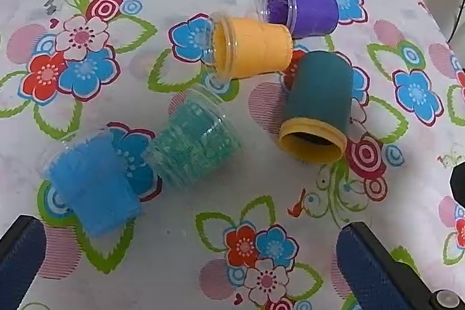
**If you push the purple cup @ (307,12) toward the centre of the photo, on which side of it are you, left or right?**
right

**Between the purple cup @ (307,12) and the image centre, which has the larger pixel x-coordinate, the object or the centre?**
the object

